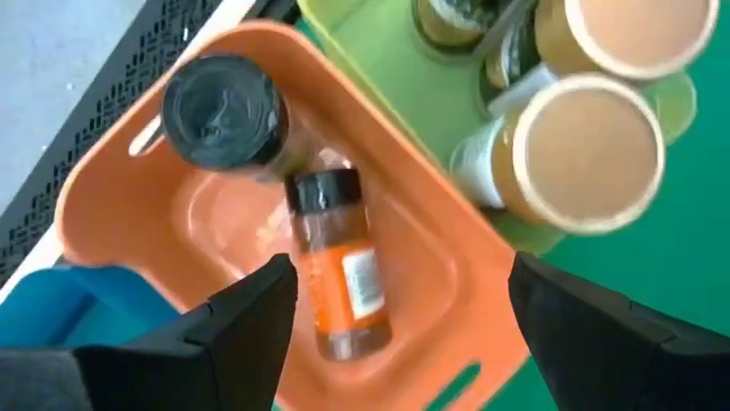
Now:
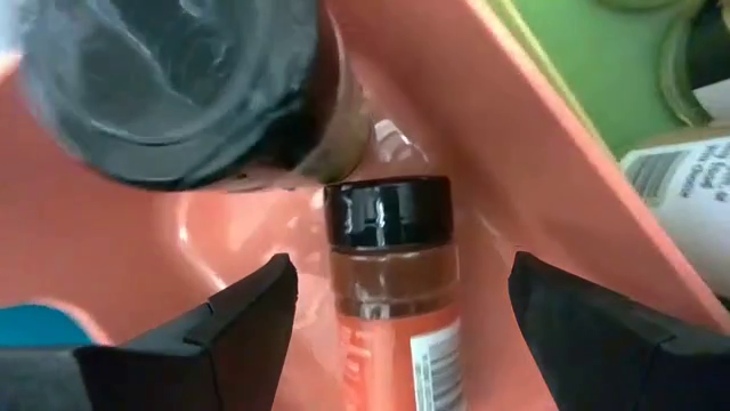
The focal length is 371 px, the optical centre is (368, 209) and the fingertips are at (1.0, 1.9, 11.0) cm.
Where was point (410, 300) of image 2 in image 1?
[339, 237]
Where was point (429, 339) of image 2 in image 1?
[353, 259]
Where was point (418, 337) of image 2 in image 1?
[346, 258]
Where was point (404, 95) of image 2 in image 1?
[329, 123]
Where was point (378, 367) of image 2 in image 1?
[325, 279]
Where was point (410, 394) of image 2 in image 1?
[345, 292]
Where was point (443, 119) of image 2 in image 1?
[351, 135]
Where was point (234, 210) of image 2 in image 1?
[226, 196]
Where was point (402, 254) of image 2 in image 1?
[332, 211]
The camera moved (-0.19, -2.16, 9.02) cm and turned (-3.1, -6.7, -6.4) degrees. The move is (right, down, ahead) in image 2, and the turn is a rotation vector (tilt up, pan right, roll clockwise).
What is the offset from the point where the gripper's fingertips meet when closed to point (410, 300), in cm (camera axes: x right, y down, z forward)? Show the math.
In image 1: (339, 237)
Lens distortion: small
With the camera's turn undone = (339, 237) rotated by (3.1, 6.7, 6.4) degrees = (381, 216)
Shift in y = 216 − 300 = -84 px
Pixels from centre = 216 − 209 = 7 px
Depth = (focal length × move down − pixels from centre × move ahead) / shift = (371 × (-2.16) − 7 × 9.02) / (-84) = (-801.36 − 63.14) / (-84) = -864.5 / (-84) = 10.3 cm
Right of the camera = (x − centre x) × depth / focal length = (410 − 368) × 10.3 / 371 = 1.2 cm
Down from the camera = (y − centre y) × depth / focal length = (300 − 209) × 10.3 / 371 = 2.5 cm
Offset = (right, down, depth) − fingertips = (1.2, 2.5, 10.3) − (1.0, 1.9, 11.0) = (0.2, 0.6, -0.7) cm
If I closed now, would that point be between the fingertips? yes
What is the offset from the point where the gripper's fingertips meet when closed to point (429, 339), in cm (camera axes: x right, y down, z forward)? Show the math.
In image 1: (353, 259)
Lens distortion: small
With the camera's turn undone = (353, 259) rotated by (3.1, 6.7, 6.4) degrees = (392, 239)
Shift in y = 239 − 339 = -100 px
Pixels from centre = 239 − 209 = 30 px
Depth = (focal length × move down − pixels from centre × move ahead) / shift = (371 × (-2.16) − 30 × 9.02) / (-100) = (-801.36 − 270.6) / (-100) = -1071.96 / (-100) = 10.7 cm
Right of the camera = (x − centre x) × depth / focal length = (429 − 368) × 10.7 / 371 = 1.8 cm
Down from the camera = (y − centre y) × depth / focal length = (339 − 209) × 10.7 / 371 = 3.7 cm
Offset = (right, down, depth) − fingertips = (1.8, 3.7, 10.7) − (1.0, 1.9, 11.0) = (0.8, 1.8, -0.3) cm
If I closed now, would that point be between the fingertips? maybe
